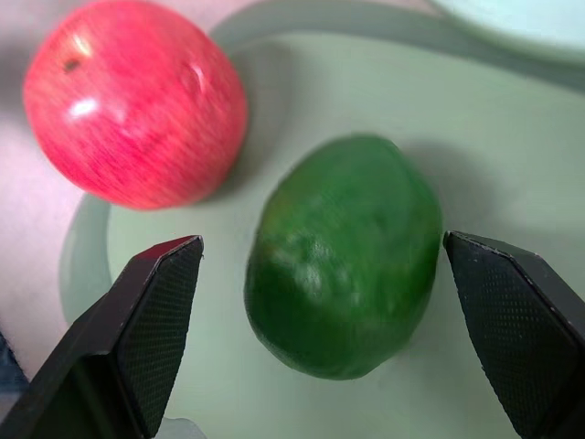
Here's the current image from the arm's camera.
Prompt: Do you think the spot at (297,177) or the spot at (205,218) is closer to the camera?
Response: The spot at (297,177).

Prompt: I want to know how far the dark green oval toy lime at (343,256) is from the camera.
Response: 87 mm.

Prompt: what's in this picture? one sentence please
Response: two black gripper fingers are on either side of a dark green oval fruit-like object on a pale green surface, with a shiny round red one nearby.

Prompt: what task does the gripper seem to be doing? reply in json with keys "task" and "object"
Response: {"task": "grasping or placing", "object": "dark green oval fruit-like object"}

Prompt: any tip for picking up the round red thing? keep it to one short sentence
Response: open the jaws wide and grip it gently around its middle, since it's smooth and round and could roll.

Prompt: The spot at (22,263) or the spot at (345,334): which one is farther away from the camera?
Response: The spot at (22,263).

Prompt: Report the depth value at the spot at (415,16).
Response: 144 mm.

